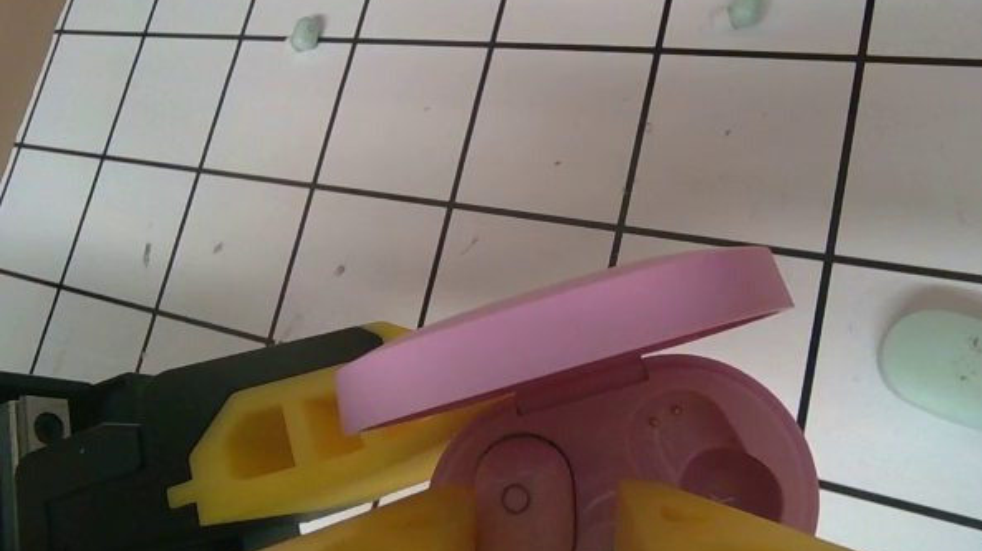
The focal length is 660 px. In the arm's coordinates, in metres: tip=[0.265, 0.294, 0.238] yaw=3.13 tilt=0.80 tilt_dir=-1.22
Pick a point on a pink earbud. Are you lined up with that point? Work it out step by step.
Pink earbud: at (522, 508)
Spot straight below the gripper: (549, 514)
Error right in the image ~ -0.004 m
Error up in the image ~ 0.000 m
Image right, in the arm's axes = (cos(yaw), sin(yaw)) = (cos(3.13), sin(3.13)) = (-1.000, 0.012)
Image up, in the arm's axes = (-sin(yaw), cos(yaw)) = (-0.012, -1.000)
Move = error right * image right + error up * image up = -0.004 * (-1.000, 0.012) + 0.000 * (-0.012, -1.000) = (0.004, 0.000) m
Goal = tip + move = (0.265, 0.294) + (0.004, 0.000) = (0.269, 0.294) m
Length of the move = sqrt(0.004**2 + 0.000**2) = 0.004 m
Lined up (within 0.02 m)? 0.004 < 0.02, so yes
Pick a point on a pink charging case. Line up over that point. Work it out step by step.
Pink charging case: at (729, 442)
Spot straight below the gripper: (549, 514)
Error right in the image ~ 0.026 m
Error up in the image ~ 0.009 m
Image right, in the arm's axes = (cos(yaw), sin(yaw)) = (cos(3.13), sin(3.13)) = (-1.000, 0.012)
Image up, in the arm's axes = (-sin(yaw), cos(yaw)) = (-0.012, -1.000)
Move = error right * image right + error up * image up = 0.026 * (-1.000, 0.012) + 0.009 * (-0.012, -1.000) = (-0.026, -0.009) m
Goal = tip + move = (0.265, 0.294) + (-0.026, -0.009) = (0.239, 0.285) m
Length of the move = sqrt((-0.026)**2 + (-0.009)**2) = 0.028 m
Lined up before the move (within 0.02 m)? 0.028 >= 0.02, so no
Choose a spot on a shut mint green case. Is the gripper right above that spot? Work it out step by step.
Shut mint green case: at (967, 368)
Spot straight below the gripper: (549, 514)
Error right in the image ~ 0.103 m
Error up in the image ~ 0.038 m
Image right, in the arm's axes = (cos(yaw), sin(yaw)) = (cos(3.13), sin(3.13)) = (-1.000, 0.012)
Image up, in the arm's axes = (-sin(yaw), cos(yaw)) = (-0.012, -1.000)
Move = error right * image right + error up * image up = 0.103 * (-1.000, 0.012) + 0.038 * (-0.012, -1.000) = (-0.103, -0.037) m
Goal = tip + move = (0.265, 0.294) + (-0.103, -0.037) = (0.162, 0.257) m
Length of the move = sqrt((-0.103)**2 + (-0.037)**2) = 0.109 m
Lined up (within 0.02 m)? 0.109 >= 0.02, so no
